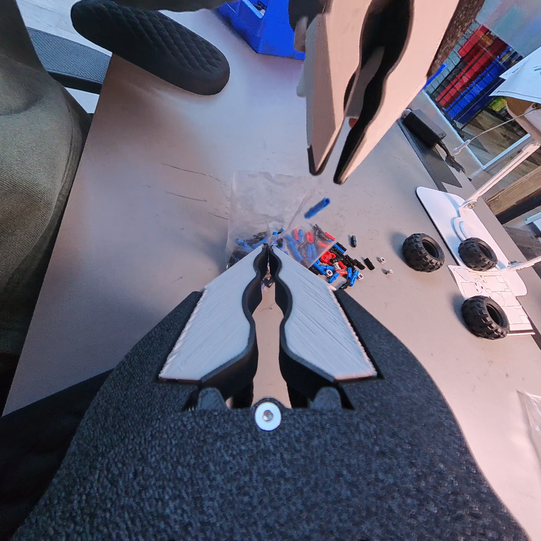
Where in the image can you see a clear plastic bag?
[263, 199]

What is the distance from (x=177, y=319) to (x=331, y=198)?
284 millimetres

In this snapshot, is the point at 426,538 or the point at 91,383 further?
the point at 91,383

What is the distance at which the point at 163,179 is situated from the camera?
221mm

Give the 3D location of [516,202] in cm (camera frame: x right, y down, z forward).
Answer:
(208.9, -57.7, 192.4)

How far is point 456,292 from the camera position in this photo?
0.32 m

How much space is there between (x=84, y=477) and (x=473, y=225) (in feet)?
1.88

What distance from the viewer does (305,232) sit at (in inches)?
10.13

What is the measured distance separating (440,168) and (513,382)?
46.8 centimetres

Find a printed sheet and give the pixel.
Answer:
[491, 292]

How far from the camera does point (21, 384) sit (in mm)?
123

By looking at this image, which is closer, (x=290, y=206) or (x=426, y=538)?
(x=426, y=538)

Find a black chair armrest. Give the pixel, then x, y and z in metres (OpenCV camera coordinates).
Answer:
(149, 44), at (-0.149, -0.279, 0.280)

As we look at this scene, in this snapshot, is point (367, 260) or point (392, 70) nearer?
point (392, 70)

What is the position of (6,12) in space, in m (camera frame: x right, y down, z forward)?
(-0.189, -0.184, 0.162)

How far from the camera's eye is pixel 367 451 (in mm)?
46

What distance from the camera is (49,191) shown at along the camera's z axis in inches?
5.97

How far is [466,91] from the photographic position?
3.77 metres

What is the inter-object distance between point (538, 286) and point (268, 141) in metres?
0.57

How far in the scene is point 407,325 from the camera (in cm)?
25.5

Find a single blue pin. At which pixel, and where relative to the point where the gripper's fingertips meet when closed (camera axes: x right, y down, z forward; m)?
[317, 208], offset (0.037, -0.034, 0.024)
